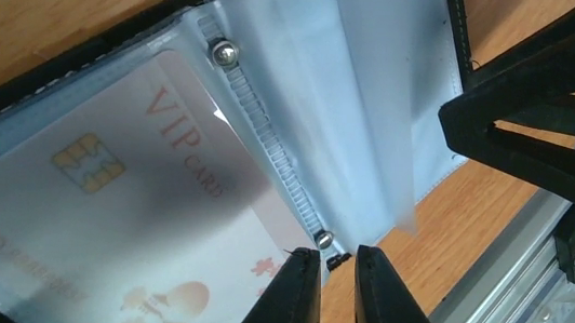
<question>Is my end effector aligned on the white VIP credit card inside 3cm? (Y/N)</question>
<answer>N</answer>
